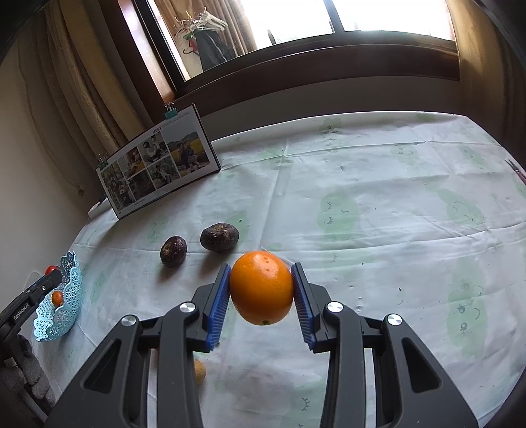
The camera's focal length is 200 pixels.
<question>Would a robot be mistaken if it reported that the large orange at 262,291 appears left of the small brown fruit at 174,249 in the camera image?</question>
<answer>yes</answer>
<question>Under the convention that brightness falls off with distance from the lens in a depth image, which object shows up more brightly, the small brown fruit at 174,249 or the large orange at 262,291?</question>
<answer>the large orange</answer>
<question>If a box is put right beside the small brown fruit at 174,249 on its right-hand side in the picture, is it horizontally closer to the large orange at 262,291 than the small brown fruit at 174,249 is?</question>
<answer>yes</answer>
